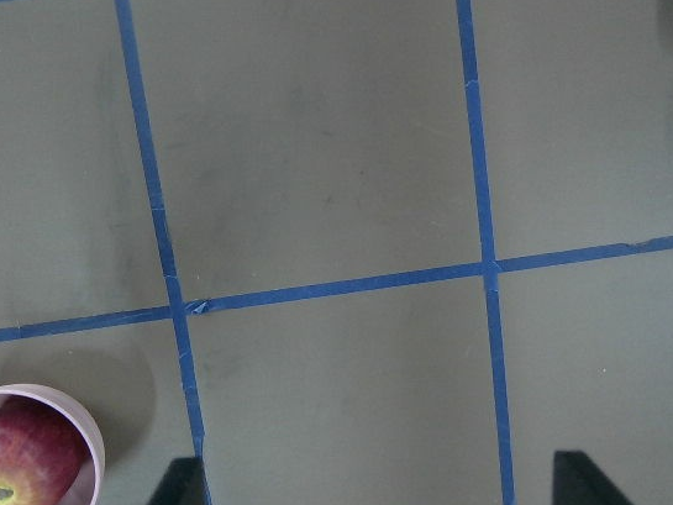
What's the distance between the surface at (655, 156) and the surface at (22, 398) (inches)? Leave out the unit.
19.3

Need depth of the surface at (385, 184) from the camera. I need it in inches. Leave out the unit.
16.4

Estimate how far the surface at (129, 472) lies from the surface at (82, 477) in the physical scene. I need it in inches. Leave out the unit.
1.5

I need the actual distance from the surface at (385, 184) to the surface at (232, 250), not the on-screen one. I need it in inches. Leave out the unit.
4.8

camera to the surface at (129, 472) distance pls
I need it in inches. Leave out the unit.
17.3

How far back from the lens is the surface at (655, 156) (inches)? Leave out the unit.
16.5

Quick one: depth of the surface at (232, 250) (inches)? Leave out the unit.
16.5

